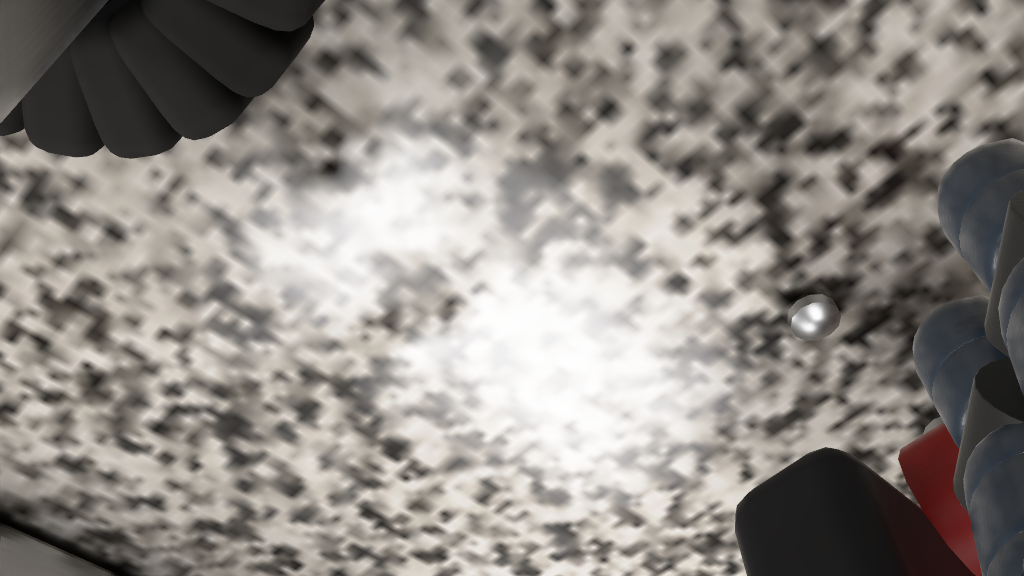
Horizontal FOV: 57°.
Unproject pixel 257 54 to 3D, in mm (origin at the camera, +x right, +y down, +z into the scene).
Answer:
(-37, -34, 138)

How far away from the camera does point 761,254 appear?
0.736 feet

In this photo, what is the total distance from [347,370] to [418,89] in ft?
0.263

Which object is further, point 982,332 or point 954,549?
point 954,549

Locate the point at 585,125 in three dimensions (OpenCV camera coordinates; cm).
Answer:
(1.6, -3.5, 20.3)

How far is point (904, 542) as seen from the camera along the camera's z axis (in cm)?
17.3

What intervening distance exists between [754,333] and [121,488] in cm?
17.8

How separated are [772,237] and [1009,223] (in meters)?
0.119

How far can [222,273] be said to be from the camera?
22.3 cm

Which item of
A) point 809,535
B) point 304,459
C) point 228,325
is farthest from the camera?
point 304,459

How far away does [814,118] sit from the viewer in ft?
0.667

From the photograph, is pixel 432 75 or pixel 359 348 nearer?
pixel 432 75

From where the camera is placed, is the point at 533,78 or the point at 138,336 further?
the point at 138,336

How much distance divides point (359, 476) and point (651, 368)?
3.45 inches

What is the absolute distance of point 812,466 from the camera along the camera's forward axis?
0.184 metres

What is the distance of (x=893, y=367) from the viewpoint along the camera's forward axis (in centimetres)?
24.7

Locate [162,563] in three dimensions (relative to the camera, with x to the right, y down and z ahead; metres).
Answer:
(-0.105, 0.083, 0.286)

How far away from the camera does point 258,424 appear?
25.2 cm

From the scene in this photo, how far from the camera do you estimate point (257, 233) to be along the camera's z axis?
217 millimetres

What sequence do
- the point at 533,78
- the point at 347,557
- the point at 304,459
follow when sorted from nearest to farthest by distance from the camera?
the point at 533,78
the point at 304,459
the point at 347,557

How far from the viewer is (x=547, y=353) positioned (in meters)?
0.241

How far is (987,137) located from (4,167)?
0.214m

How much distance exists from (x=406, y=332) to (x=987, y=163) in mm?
147
